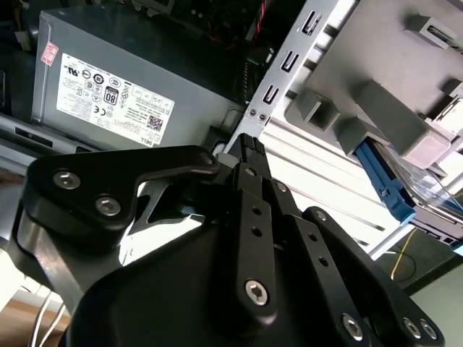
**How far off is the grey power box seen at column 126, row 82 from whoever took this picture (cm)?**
19.2

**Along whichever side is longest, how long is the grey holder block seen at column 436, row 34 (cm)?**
4.4

